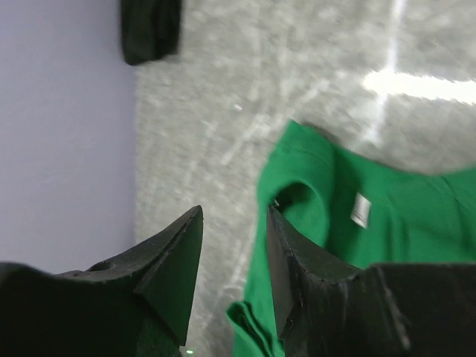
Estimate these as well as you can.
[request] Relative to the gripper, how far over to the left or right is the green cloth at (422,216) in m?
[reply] Close to 0.099 m to the right.
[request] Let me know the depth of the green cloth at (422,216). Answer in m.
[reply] Estimated at 0.153 m.
